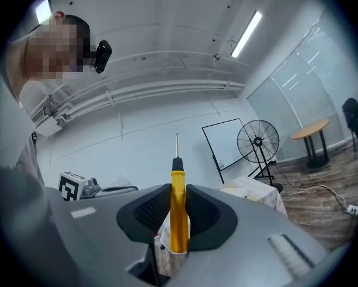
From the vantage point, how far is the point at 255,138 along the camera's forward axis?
51.07 inches

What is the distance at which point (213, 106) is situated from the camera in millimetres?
2300

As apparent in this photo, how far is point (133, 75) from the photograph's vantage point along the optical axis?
1.459 meters

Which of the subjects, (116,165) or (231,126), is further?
(231,126)

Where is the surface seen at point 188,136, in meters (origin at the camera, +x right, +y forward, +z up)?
(0.189, 1.885, 0.152)

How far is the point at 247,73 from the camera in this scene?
1.849 metres

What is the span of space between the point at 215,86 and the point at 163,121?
1658 mm

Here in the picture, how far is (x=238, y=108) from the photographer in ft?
8.065

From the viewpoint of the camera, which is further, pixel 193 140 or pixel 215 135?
pixel 193 140

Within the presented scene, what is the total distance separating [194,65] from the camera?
213.2 centimetres

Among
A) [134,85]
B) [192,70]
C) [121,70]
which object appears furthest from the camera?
[192,70]

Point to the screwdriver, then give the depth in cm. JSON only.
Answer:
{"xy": [179, 196], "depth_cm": 9.7}

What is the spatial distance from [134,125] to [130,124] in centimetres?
11.9

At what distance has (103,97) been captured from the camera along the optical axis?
1260 mm

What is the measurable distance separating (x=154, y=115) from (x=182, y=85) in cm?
92.1

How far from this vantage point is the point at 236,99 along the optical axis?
2.597 m

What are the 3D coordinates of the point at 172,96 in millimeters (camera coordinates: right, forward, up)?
(-176, 2192, 1250)

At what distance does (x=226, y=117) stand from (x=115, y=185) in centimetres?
296.5
